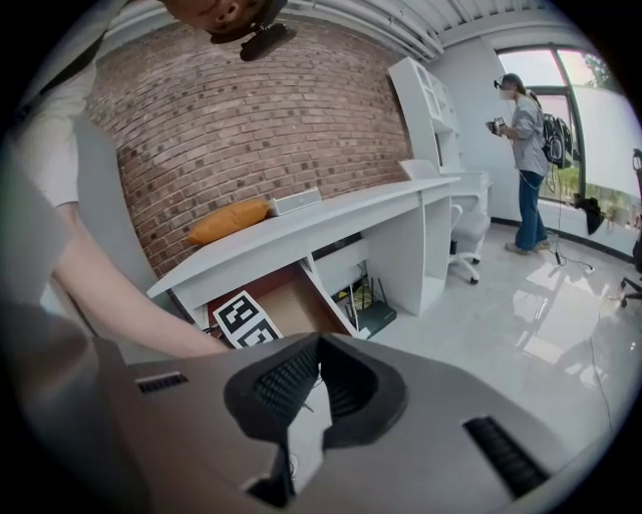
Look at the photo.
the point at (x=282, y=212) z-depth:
662 mm
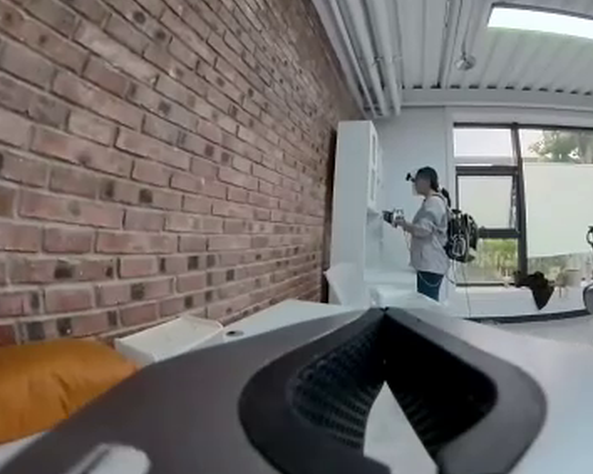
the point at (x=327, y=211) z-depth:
1877 mm
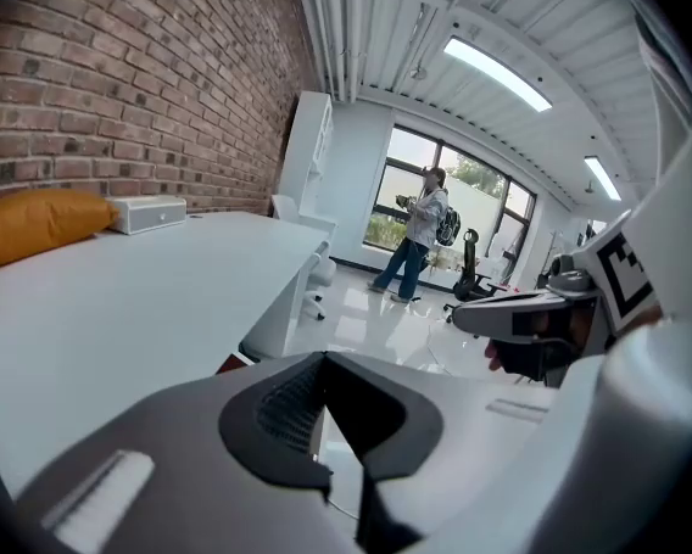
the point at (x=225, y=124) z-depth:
622 mm
